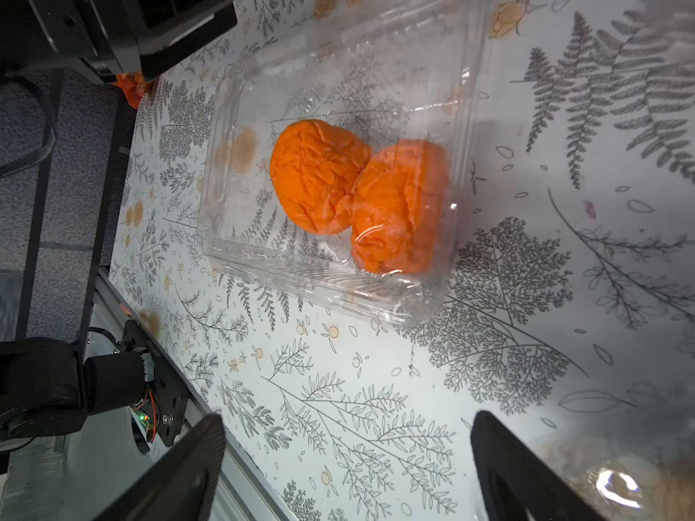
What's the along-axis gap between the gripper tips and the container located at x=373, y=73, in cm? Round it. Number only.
18
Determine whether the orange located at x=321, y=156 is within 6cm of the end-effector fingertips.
No
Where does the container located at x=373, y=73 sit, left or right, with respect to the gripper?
right
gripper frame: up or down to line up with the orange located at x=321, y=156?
up
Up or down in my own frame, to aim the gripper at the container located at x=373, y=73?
up
